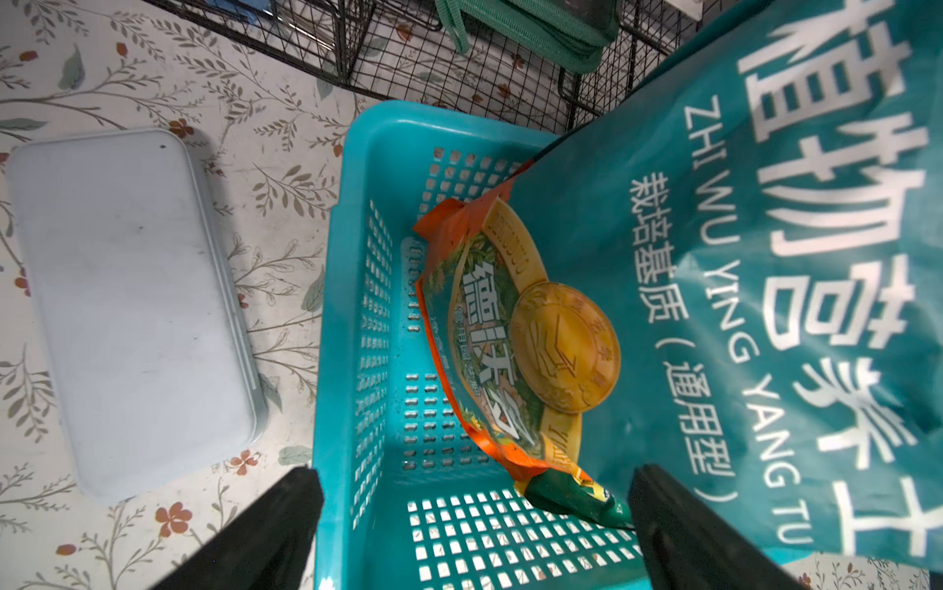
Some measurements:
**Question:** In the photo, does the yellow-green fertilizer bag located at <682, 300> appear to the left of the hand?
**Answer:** no

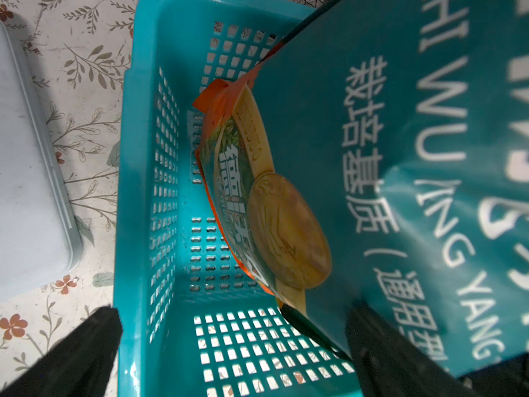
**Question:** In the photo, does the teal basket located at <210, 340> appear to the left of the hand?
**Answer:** yes

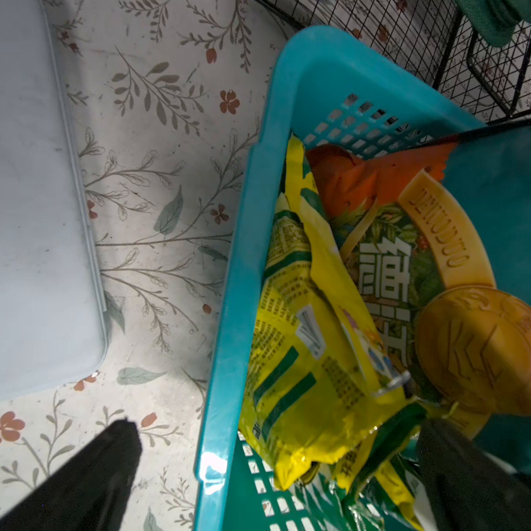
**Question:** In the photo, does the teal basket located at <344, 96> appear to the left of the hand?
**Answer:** no

